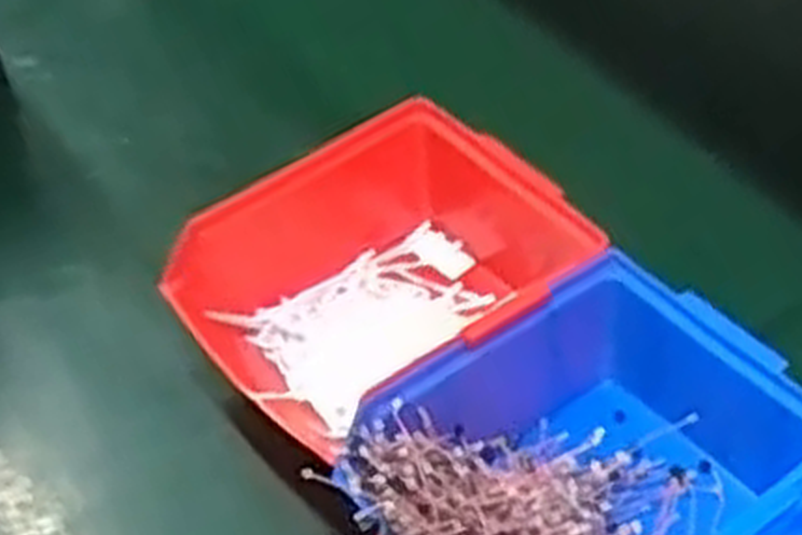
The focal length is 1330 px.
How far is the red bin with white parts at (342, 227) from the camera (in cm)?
53.4
